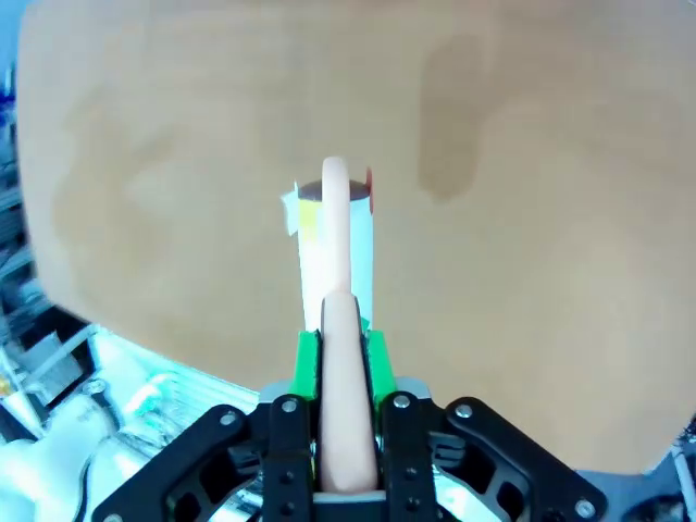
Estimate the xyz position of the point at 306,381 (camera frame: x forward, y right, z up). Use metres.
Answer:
(0.130, -0.015, -0.038)

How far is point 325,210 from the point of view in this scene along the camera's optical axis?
0.580 feet

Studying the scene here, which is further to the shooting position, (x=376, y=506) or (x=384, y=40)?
(x=384, y=40)

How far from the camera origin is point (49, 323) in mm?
1608

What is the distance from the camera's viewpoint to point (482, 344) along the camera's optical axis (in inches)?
16.30

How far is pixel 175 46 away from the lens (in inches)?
14.95

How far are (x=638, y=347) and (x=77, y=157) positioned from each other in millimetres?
806

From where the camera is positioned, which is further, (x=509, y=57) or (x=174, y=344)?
(x=174, y=344)

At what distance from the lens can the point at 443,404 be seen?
46.0 cm

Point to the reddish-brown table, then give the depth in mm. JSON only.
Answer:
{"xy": [522, 216], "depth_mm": 348}

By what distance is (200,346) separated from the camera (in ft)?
1.815

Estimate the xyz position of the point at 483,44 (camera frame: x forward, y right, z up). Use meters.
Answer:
(0.295, 0.118, 0.197)

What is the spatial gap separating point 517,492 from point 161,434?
90.3 cm

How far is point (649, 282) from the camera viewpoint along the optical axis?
32.6cm

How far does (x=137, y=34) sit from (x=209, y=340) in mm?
436

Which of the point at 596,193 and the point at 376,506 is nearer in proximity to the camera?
the point at 376,506

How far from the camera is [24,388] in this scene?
134.2cm
